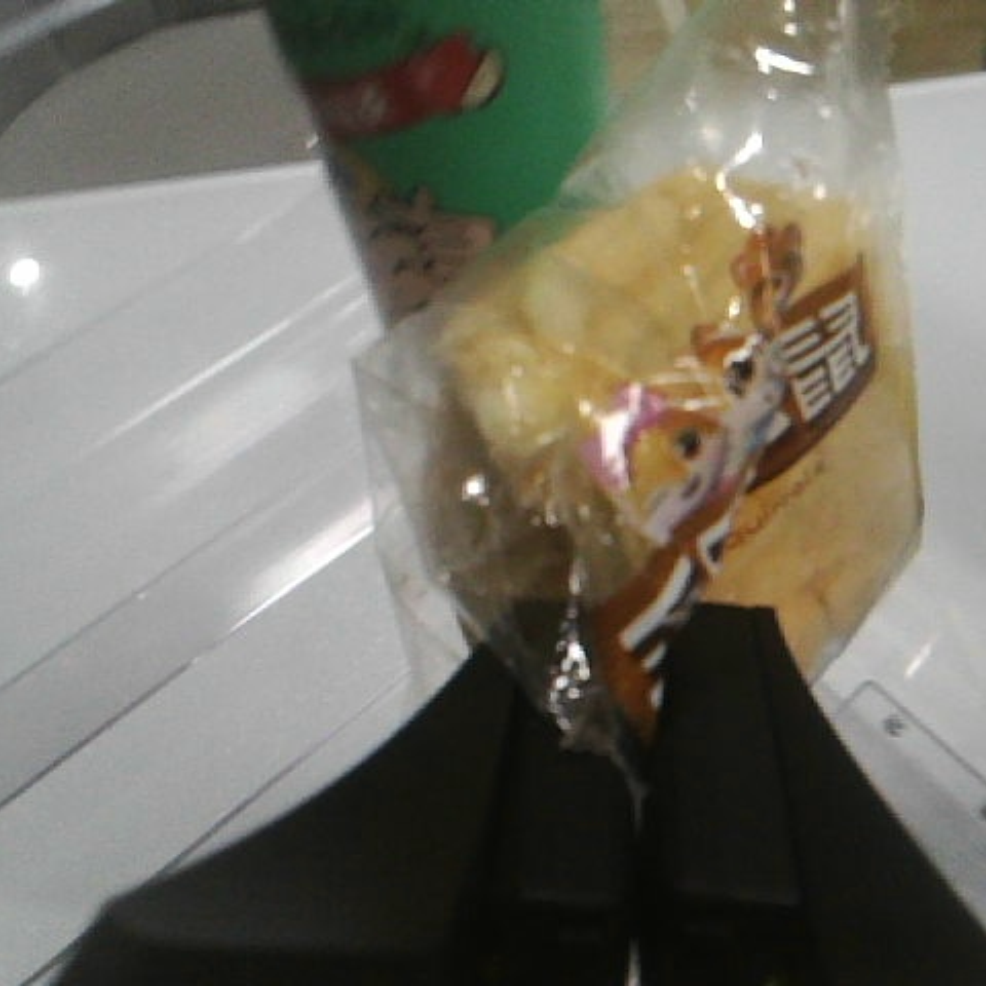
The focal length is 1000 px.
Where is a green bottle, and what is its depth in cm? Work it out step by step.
Pixel: (457, 107)
Edges: (328, 162), (604, 55)
Size in the image = sqrt((604 - 328)^2 + (162 - 55)^2) = 296 px
Real size: about 6.0 cm
Depth = focal length * real size / size in the image = 1000 * 6.0 / 296 = 20.3 cm
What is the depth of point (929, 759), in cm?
39.2
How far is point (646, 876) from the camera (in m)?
0.08
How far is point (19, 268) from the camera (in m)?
0.58
